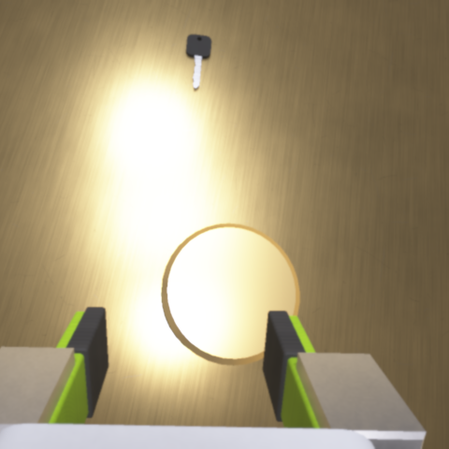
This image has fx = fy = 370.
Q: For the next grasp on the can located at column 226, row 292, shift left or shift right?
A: Right.
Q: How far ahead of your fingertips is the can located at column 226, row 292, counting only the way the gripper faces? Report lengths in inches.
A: 3.3 in.
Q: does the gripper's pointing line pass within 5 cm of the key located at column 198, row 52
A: No.
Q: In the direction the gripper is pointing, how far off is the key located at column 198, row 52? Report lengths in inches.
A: 8.5 in.
